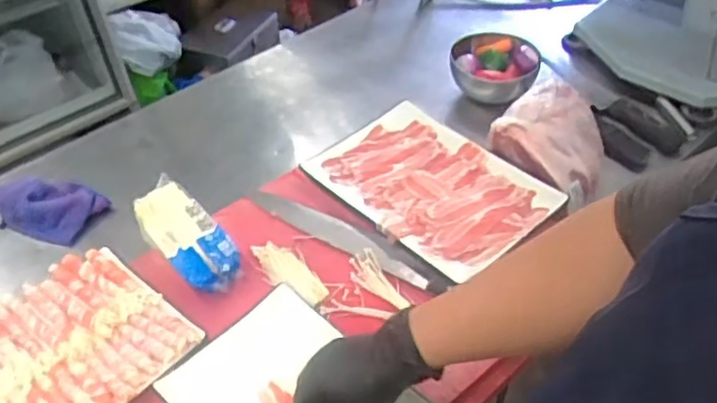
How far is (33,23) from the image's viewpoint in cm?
185.2

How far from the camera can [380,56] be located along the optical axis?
47.61 inches

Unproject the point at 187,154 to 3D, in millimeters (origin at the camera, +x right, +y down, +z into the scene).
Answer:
(-261, -71, 994)

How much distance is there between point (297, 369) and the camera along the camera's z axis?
0.67 meters

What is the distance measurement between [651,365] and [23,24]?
192.6 cm

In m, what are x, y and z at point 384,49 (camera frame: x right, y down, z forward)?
(0.049, -0.286, 1.220)

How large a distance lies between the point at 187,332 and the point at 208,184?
0.32 m

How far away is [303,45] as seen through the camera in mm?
1235

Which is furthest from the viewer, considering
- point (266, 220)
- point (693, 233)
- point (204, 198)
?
point (204, 198)

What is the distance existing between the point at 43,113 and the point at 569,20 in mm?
1525

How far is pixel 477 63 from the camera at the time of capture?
1.06 meters

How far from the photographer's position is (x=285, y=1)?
2.83 m

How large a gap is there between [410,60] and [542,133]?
1.240 ft

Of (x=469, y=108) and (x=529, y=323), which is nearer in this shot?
(x=529, y=323)

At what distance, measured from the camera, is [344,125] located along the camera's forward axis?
1072mm

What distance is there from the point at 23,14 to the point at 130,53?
1.142 ft

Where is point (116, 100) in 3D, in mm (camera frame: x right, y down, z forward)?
(-772, -322, 2070)

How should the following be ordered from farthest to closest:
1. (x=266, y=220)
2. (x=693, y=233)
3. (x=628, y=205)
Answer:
(x=266, y=220)
(x=628, y=205)
(x=693, y=233)

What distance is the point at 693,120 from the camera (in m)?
1.01

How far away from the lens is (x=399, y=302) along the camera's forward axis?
0.73m

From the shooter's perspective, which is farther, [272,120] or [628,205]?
[272,120]

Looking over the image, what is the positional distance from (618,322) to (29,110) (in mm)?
2053
